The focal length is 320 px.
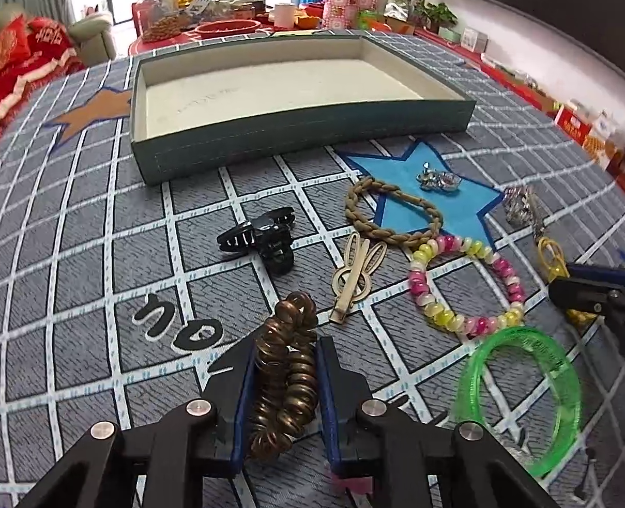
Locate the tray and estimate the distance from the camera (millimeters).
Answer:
[300,139], 212 millimeters

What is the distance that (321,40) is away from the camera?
0.35m

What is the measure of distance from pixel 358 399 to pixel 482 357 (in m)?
0.07

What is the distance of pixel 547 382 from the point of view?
125 mm

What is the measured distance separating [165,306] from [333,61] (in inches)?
14.43

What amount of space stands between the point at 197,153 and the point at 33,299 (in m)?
0.14

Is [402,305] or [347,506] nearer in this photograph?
[347,506]

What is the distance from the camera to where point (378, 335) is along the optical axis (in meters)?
0.14

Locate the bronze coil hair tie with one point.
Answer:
(287, 377)

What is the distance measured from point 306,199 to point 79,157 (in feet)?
0.66

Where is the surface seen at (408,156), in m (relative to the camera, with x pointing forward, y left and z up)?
(0.229, -0.074, 0.074)

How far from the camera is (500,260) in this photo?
6.52 inches

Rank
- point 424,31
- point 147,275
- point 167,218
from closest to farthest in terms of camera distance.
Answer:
point 147,275 → point 167,218 → point 424,31

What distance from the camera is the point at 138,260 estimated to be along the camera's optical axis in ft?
0.50

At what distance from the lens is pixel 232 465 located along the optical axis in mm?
61

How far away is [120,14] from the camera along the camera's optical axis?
2788mm

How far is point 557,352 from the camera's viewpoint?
125mm

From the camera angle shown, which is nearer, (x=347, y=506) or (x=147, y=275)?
(x=347, y=506)

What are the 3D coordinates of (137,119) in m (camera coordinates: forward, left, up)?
(0.197, 0.128, 0.102)
